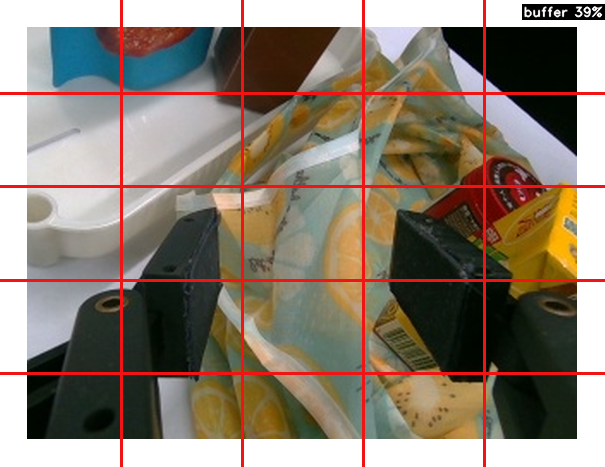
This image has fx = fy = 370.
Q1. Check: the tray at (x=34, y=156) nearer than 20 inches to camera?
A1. Yes

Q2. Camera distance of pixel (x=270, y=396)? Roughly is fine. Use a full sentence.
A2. Along the camera's viewing axis, pixel (x=270, y=396) is 6 inches out.

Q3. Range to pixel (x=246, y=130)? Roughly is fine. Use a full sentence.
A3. The picture puts pixel (x=246, y=130) at a depth of 8 inches.

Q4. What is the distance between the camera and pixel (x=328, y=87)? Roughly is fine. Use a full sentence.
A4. The distance between the camera and pixel (x=328, y=87) comes out to 9 inches.

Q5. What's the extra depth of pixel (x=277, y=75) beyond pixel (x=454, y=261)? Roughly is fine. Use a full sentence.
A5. The front-to-back separation from pixel (x=454, y=261) back to pixel (x=277, y=75) is 6 inches.

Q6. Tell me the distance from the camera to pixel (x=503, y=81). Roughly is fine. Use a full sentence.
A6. From the lens, pixel (x=503, y=81) is about 29 inches away.

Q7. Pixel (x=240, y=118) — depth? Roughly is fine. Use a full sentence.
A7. The picture puts pixel (x=240, y=118) at a depth of 10 inches.

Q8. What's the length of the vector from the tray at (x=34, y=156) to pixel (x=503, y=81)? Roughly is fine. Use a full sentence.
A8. The Euclidean distance from the tray at (x=34, y=156) to pixel (x=503, y=81) measures 31 inches.

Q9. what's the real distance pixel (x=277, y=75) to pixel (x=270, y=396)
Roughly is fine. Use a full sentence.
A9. The distance from pixel (x=277, y=75) to pixel (x=270, y=396) is 8 inches.

